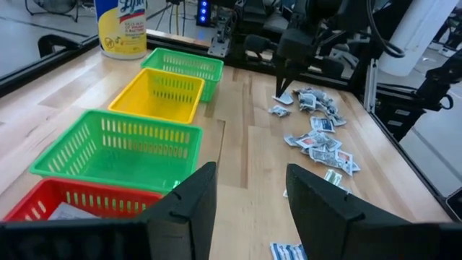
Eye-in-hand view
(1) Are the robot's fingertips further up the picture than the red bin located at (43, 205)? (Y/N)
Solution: Y
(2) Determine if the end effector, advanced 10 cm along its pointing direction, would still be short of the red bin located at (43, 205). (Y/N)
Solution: N
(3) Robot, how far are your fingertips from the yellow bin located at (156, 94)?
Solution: roughly 38.4 cm
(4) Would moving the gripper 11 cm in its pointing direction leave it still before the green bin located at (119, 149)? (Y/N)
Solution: Y
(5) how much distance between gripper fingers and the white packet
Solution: roughly 20.5 cm
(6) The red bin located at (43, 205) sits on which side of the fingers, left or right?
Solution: left
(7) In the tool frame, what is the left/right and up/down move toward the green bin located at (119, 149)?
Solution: 17.0 cm left / 7.8 cm down
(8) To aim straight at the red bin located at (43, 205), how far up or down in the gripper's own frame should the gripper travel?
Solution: 7.7 cm down
